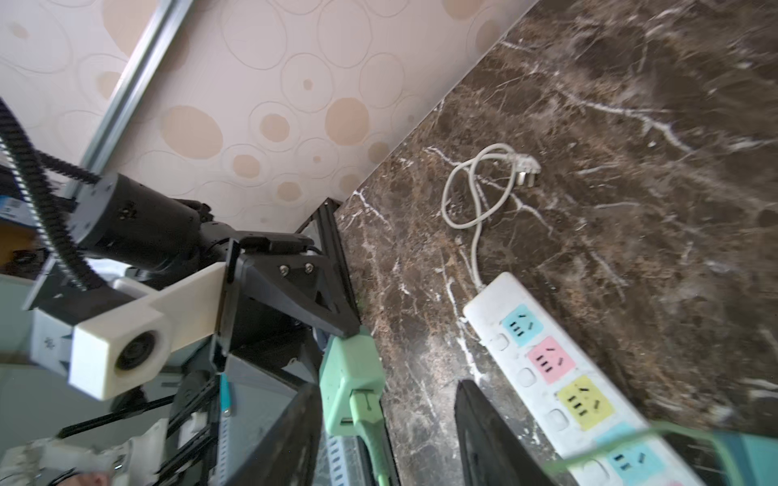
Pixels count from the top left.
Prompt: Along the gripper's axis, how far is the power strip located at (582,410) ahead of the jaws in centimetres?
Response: The power strip located at (582,410): 10.5 centimeters.

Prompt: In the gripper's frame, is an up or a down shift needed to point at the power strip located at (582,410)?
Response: Move down.

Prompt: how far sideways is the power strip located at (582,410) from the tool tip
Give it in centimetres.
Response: Approximately 18.5 centimeters to the right.

